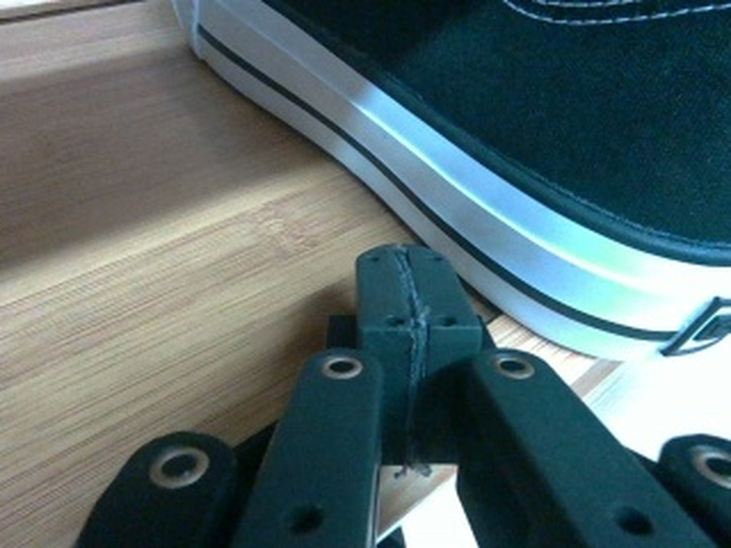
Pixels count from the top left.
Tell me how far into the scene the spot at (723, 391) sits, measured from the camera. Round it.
33cm

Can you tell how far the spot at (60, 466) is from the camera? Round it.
9cm

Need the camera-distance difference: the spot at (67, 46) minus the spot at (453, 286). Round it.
8cm

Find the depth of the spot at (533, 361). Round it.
7cm

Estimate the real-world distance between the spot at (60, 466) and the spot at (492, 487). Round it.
8cm

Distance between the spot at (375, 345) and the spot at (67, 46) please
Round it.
17cm

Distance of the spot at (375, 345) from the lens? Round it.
8cm

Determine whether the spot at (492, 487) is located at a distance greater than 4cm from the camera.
Yes

